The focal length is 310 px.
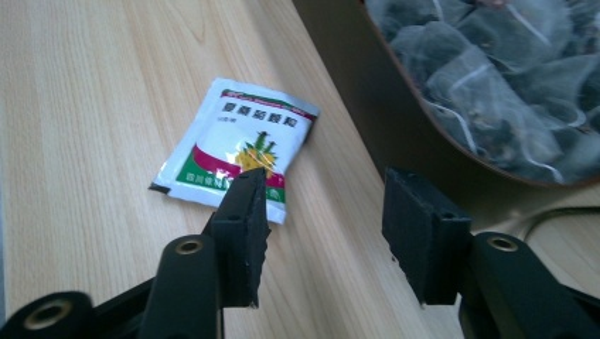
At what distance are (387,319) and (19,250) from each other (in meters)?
0.18

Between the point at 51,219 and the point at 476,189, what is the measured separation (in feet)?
0.64

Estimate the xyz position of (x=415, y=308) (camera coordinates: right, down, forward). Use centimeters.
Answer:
(5.3, 6.4, 14.0)

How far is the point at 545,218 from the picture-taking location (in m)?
0.16

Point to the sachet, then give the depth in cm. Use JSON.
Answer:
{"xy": [237, 147], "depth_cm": 16.0}

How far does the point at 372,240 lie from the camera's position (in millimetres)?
152

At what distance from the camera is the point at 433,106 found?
0.13 meters

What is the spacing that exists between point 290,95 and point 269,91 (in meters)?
0.01

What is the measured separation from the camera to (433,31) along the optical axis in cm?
13.9

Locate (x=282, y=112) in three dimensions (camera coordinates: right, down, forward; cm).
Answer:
(-1.0, -3.2, 17.4)

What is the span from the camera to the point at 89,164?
0.547 ft

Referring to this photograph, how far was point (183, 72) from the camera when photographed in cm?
19.5

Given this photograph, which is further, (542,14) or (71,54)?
(71,54)

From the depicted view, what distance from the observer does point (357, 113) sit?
17.1 centimetres

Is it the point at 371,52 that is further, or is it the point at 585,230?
the point at 585,230

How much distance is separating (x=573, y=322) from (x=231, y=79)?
7.32 inches

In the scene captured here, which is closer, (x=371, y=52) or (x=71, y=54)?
(x=371, y=52)

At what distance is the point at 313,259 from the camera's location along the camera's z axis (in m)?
0.15
